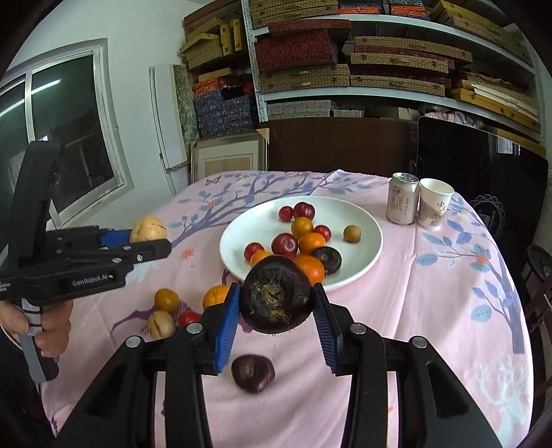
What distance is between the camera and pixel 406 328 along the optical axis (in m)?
0.196

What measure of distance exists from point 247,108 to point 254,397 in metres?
1.505

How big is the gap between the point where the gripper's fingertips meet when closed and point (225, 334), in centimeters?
5.4

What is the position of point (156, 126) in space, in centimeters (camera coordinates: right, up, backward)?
(-85.4, 76.5, -118.0)

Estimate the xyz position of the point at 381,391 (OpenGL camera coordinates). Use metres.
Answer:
(0.030, -0.046, -0.044)

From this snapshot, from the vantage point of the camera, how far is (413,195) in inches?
12.98

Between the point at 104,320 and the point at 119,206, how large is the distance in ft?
3.828

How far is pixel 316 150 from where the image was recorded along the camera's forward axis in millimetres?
1137

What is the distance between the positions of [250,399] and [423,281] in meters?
0.265

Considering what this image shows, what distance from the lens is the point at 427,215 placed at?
1.077 feet

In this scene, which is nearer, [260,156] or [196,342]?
[196,342]

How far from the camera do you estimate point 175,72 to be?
44.01 inches

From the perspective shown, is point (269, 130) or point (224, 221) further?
point (269, 130)

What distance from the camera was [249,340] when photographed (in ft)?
0.730

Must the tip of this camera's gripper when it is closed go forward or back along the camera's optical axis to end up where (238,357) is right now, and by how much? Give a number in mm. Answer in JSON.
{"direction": "forward", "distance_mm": 57}

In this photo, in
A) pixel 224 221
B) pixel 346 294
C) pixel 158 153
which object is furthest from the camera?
pixel 158 153

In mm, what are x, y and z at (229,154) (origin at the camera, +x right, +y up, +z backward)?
(-323, 540, -1325)

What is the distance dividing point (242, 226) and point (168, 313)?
20.5cm

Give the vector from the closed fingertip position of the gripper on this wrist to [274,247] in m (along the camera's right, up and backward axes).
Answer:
(-0.006, 0.019, -0.177)

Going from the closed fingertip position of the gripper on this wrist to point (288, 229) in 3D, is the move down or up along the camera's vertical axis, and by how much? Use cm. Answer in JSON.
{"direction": "up", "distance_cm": 4.7}

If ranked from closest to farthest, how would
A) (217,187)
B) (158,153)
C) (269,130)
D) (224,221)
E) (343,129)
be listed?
(224,221), (217,187), (343,129), (269,130), (158,153)

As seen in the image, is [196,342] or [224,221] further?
[224,221]

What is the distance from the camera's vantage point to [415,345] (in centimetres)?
6.2

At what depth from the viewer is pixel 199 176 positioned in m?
1.482

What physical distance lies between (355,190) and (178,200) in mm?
511

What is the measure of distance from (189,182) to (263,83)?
37.79 inches

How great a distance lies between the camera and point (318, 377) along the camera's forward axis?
0.174m
